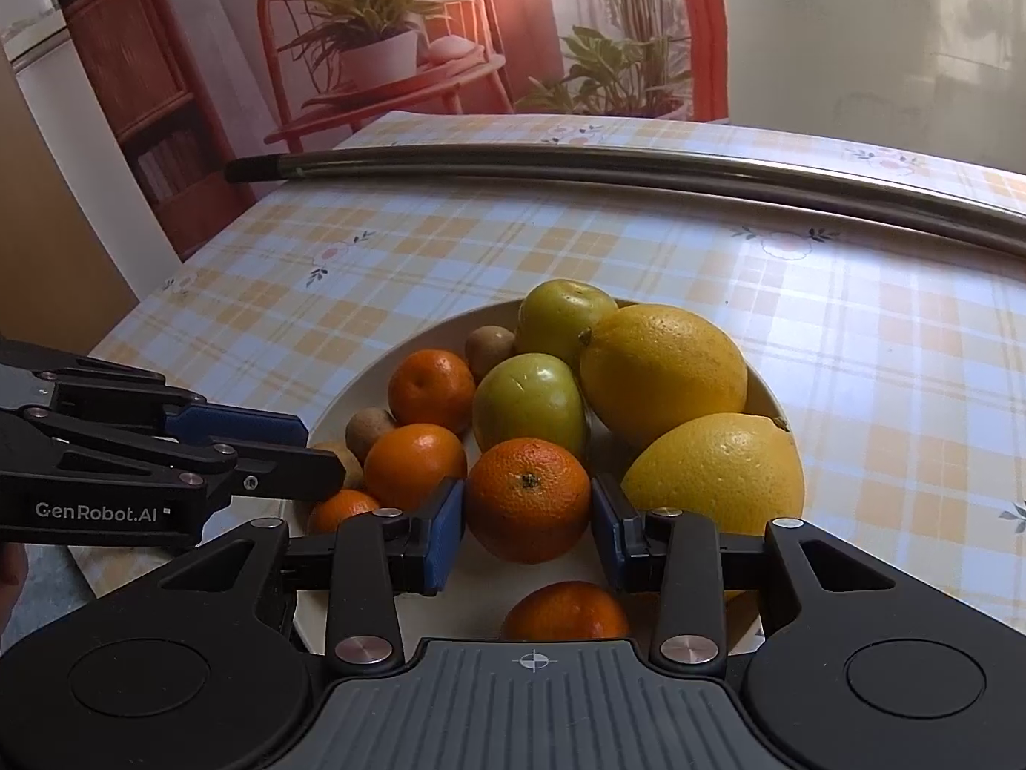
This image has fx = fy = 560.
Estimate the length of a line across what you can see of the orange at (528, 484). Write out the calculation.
Real span: about 3.2 cm
Endpoints: (528, 438), (528, 564)
Apparent span = 564 - 438 = 126 px
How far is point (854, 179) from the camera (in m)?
0.288
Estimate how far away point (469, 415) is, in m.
0.229
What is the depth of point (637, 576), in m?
0.094
